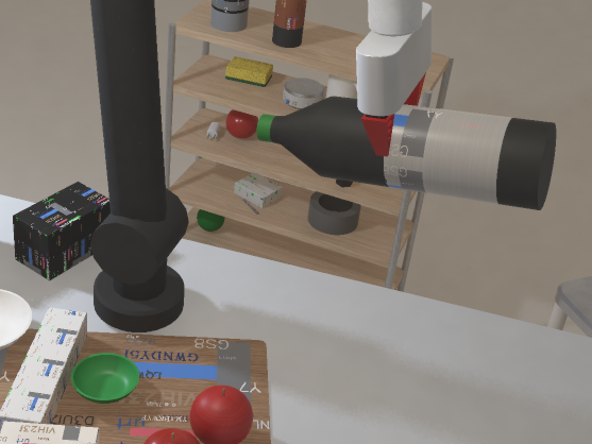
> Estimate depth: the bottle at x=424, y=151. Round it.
1.01 m from the camera.
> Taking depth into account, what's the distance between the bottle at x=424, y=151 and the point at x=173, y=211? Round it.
About 0.36 m.
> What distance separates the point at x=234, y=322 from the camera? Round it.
Its depth is about 1.30 m.
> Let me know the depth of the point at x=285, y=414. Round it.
Roughly 1.17 m.
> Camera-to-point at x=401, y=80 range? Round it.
Roughly 0.96 m from the viewpoint.
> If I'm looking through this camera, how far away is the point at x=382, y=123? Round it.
Estimated at 0.97 m.
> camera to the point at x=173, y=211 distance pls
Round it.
Roughly 1.23 m from the viewpoint.
